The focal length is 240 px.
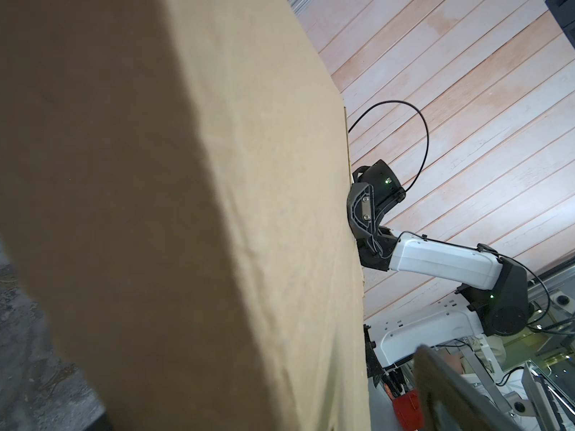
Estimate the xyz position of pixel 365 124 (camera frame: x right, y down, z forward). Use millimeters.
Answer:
(242, -259, 738)

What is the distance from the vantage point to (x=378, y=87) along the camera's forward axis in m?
0.715

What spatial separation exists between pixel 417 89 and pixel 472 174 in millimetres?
285

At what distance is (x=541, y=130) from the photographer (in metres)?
0.643

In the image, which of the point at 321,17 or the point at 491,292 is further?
the point at 321,17

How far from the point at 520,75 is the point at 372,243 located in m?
0.688

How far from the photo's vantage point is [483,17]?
639 mm

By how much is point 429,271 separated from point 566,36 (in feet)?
2.436

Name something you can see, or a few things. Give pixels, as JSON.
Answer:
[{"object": "box", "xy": [147, 187]}]

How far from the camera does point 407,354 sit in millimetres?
437

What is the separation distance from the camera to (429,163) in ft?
2.340

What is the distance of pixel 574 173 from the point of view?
25.18 inches

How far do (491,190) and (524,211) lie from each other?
0.366ft

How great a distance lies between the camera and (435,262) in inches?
15.58

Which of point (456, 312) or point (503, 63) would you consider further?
point (503, 63)

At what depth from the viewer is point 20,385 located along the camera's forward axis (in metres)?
0.195

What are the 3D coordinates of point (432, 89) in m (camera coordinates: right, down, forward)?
(0.420, -0.339, 0.686)
